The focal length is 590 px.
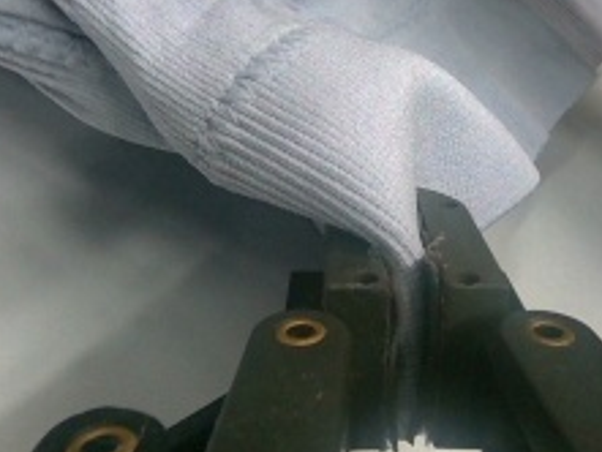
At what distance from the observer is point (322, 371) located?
6.6 centimetres

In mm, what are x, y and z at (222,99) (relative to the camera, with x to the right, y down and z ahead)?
(-13, -21, 98)

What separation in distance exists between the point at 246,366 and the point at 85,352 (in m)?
0.079

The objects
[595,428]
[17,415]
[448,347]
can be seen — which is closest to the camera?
[595,428]

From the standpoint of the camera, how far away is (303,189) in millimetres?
97

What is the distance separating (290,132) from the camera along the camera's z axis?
0.096 metres

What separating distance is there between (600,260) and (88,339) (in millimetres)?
170

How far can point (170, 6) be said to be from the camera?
0.359 feet

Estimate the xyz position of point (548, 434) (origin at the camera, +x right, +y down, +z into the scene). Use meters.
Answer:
(0.025, 0.021, 0.057)

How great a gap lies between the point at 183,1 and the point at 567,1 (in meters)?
0.212

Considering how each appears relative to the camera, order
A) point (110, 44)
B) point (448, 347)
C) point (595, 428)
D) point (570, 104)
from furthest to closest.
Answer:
1. point (570, 104)
2. point (110, 44)
3. point (448, 347)
4. point (595, 428)

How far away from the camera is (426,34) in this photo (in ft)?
0.703

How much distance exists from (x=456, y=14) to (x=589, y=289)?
115 millimetres

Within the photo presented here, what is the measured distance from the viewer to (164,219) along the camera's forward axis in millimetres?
157

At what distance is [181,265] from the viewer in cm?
15.2

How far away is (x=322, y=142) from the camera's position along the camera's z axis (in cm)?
9.6

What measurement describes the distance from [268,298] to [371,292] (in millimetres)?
76

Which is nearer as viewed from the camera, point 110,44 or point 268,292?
point 110,44

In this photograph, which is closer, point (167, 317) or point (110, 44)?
point (110, 44)

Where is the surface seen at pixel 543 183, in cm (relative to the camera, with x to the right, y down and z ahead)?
(9.0, -1.6, 21.4)

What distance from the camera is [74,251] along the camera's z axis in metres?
0.145

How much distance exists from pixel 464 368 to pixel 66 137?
0.401 ft

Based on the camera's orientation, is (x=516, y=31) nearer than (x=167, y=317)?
No
